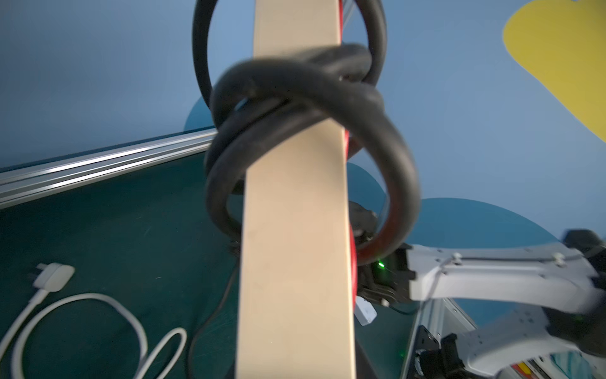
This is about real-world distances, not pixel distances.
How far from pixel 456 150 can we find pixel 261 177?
0.661 metres

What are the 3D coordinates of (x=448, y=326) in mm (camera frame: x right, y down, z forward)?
(462, 351, 656)

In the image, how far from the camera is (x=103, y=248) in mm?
349

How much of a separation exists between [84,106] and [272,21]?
15.92 inches

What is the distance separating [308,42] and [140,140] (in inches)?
18.89

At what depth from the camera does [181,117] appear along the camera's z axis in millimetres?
455

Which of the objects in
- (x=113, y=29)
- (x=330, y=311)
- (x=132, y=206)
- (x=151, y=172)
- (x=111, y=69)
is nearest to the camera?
(x=330, y=311)

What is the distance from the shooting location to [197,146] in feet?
1.530

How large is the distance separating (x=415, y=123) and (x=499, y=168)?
0.222 m

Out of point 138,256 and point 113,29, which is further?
point 138,256

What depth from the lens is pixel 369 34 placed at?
0.072 meters

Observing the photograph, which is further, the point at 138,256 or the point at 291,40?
the point at 138,256

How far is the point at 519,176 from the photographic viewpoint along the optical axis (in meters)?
0.513

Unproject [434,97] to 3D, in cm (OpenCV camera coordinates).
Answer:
(34.1, -25.2, 53.4)

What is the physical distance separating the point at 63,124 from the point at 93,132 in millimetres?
37

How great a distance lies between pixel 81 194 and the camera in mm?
373

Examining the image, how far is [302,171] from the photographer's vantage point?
61 millimetres

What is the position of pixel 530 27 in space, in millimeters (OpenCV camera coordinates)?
(454, -326, 418)

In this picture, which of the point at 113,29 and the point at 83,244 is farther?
the point at 83,244

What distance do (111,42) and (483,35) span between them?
67.8cm

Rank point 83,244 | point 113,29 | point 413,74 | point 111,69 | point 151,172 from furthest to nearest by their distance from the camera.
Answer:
point 413,74 → point 151,172 → point 83,244 → point 111,69 → point 113,29

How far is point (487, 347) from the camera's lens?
390 millimetres

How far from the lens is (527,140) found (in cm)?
48.2
